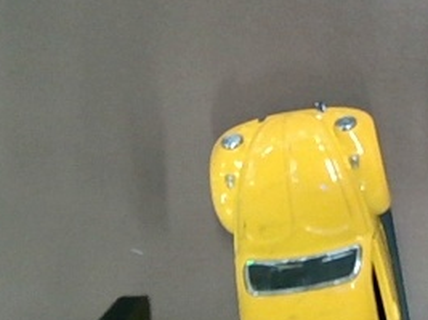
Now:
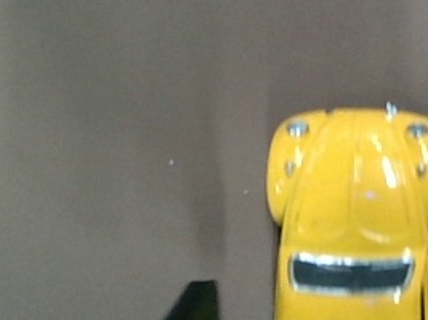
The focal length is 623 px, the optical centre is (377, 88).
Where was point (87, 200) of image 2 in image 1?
out of view
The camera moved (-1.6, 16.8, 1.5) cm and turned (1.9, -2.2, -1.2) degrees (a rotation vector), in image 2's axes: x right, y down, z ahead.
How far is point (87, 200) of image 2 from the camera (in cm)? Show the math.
Match in image 1: out of view, so can't triangulate
Depth by eye ≈ 17.7 cm
